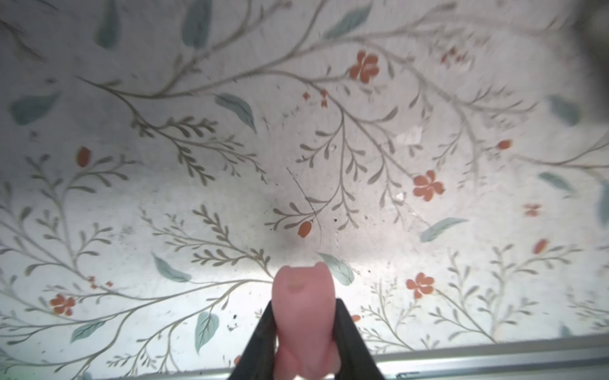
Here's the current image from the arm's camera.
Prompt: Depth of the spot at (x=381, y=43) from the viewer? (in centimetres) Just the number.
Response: 11.2

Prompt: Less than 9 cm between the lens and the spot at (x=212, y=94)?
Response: Nope

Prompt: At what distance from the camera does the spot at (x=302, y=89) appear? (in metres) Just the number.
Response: 0.116

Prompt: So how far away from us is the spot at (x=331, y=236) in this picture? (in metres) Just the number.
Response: 0.135

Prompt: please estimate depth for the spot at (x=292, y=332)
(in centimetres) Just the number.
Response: 7.8

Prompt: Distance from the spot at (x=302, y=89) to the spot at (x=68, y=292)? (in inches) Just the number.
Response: 7.6

